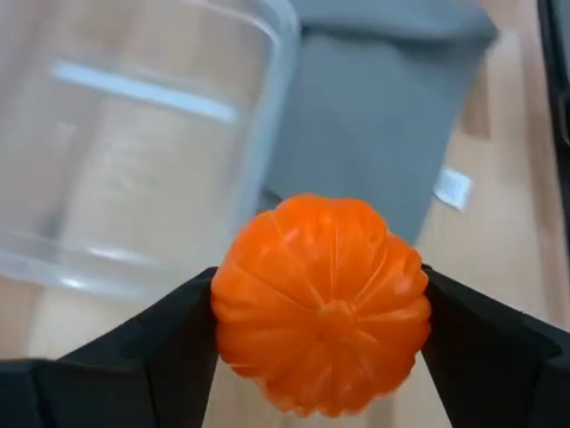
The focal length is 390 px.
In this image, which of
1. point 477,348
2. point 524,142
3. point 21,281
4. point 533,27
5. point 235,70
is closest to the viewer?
point 477,348

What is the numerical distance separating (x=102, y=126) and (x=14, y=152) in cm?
4.9

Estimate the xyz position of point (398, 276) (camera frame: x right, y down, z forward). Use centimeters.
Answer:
(2.3, 1.3, 8.0)

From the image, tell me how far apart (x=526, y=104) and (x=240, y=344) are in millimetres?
321

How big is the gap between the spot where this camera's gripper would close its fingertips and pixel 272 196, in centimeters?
12.0

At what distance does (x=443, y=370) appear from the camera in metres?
0.087

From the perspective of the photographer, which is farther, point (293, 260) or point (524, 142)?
point (524, 142)

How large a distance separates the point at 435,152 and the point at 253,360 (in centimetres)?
22.3

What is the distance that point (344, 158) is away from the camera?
0.778 feet

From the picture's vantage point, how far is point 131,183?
0.731ft

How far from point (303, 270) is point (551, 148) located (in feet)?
0.989

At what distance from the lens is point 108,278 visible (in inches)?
8.03

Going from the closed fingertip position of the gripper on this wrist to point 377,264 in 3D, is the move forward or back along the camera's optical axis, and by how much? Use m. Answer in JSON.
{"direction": "back", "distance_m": 0.030}

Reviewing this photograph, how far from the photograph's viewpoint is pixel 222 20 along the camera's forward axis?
0.272m

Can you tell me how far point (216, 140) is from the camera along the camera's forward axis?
24.1 cm

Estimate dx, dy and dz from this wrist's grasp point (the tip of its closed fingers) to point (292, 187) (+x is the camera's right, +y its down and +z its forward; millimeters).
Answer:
(-4, -36, 116)

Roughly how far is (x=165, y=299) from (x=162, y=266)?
0.134 meters

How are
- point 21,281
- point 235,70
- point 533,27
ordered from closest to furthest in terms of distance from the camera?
1. point 21,281
2. point 235,70
3. point 533,27

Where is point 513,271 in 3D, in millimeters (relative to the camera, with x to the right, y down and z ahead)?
(151, 38, 255)

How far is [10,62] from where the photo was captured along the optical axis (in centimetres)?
23.1

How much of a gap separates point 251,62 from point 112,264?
0.161 meters

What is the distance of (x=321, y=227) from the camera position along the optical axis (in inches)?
3.17

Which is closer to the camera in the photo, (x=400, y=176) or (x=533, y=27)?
(x=400, y=176)

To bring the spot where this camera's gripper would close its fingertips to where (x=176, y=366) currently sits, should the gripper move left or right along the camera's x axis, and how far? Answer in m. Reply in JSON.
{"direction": "left", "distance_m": 0.029}

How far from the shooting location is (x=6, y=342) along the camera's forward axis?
0.609 feet

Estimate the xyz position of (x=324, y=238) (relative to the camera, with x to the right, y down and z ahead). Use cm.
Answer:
(0.8, 0.5, 7.9)

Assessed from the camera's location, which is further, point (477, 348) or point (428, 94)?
point (428, 94)
